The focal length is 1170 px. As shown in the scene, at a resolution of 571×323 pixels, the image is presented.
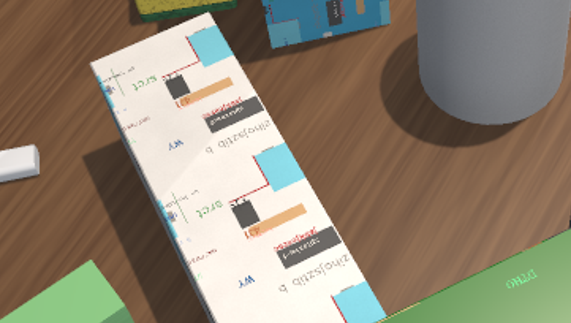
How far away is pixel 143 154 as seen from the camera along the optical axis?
0.550 meters

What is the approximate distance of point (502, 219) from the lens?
1.924ft

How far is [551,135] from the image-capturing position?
0.610 m

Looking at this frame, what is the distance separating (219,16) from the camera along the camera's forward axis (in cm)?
68.4
